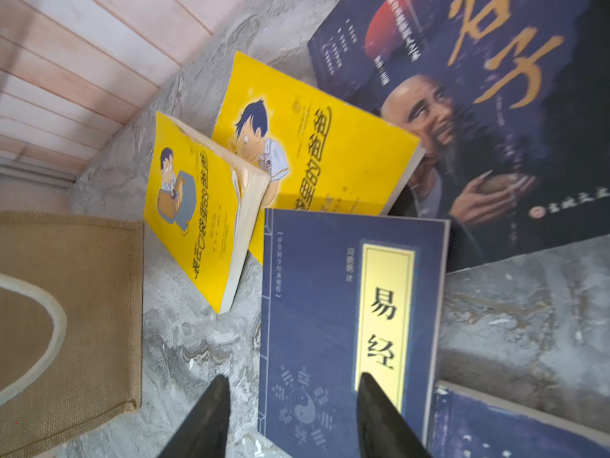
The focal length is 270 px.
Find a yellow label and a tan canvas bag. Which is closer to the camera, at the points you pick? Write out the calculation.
Yellow label: at (385, 324), depth ≈ 16.4 cm
Tan canvas bag: at (30, 311), depth ≈ 30.0 cm
Depths: 16.4 < 30.0
Closer: yellow label
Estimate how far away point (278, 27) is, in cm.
28.0
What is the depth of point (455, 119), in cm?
15.3
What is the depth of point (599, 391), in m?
0.131
